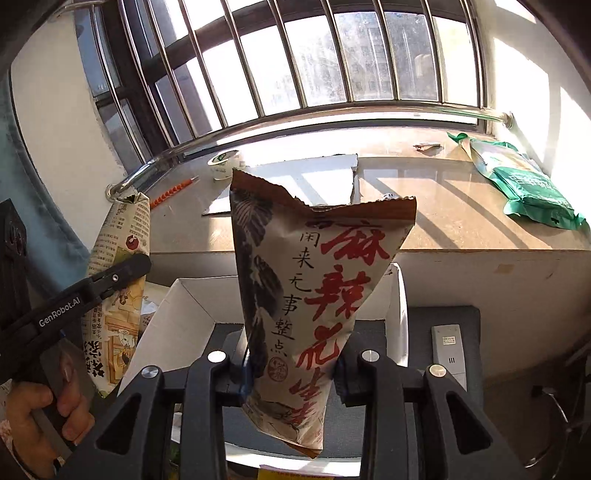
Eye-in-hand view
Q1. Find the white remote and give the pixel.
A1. x=449, y=347

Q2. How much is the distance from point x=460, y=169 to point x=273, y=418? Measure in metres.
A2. About 0.476 metres.

